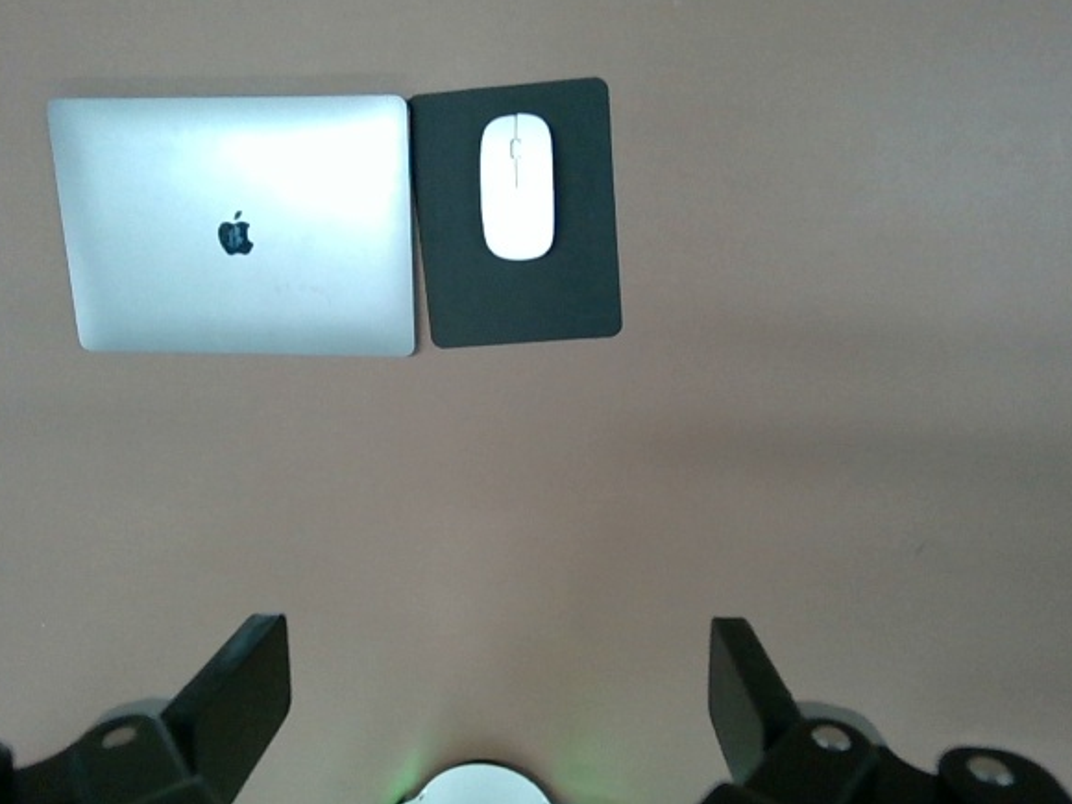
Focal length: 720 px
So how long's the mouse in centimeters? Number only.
11.5
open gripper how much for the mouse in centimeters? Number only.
5.9
